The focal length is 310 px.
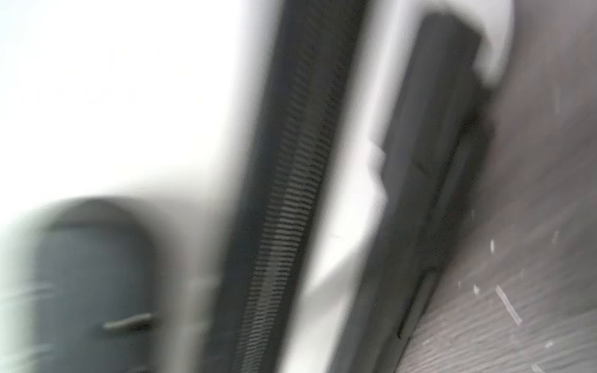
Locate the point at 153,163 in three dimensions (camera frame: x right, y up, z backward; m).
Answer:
(-0.034, 0.005, -0.081)

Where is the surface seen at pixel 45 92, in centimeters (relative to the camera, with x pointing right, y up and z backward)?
(-5.2, 1.8, -7.4)

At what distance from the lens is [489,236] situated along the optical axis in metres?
0.131

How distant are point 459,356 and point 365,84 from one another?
12.5 cm

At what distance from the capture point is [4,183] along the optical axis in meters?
0.074

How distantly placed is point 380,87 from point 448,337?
4.68 inches

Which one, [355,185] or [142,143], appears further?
[355,185]

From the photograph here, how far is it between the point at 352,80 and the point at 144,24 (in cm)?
5.2

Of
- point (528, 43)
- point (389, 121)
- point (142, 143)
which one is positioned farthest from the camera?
point (528, 43)

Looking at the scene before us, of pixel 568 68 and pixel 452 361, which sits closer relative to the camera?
pixel 568 68

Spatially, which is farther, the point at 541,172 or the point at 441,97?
the point at 541,172

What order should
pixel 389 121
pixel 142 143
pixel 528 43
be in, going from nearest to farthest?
pixel 142 143
pixel 389 121
pixel 528 43

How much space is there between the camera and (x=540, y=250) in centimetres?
11.1

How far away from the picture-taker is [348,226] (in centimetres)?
11.6

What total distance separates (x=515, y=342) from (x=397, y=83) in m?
0.108

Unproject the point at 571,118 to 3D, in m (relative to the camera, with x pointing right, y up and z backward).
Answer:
(0.102, 0.024, -0.109)

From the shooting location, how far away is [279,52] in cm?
7.9

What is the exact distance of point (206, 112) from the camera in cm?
8.3

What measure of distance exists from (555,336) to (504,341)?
0.80 inches

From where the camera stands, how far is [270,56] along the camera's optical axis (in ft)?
0.260

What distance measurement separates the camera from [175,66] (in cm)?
7.8

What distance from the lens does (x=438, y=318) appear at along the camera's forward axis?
5.85 inches

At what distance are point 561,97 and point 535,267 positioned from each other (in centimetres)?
6.2
